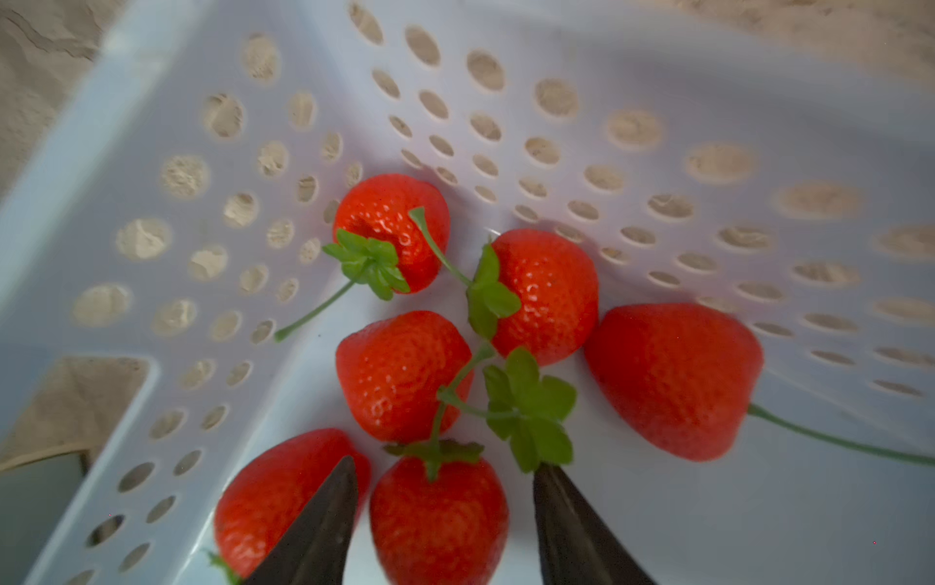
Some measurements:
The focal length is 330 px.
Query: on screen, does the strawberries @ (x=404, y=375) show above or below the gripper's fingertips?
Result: above
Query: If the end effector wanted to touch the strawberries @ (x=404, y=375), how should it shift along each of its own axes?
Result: 1.2 cm to the left; 3.0 cm up; 0.6 cm forward
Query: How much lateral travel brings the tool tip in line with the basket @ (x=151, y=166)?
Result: 5.8 cm to the left
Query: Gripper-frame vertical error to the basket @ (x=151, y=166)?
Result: 7.9 cm up
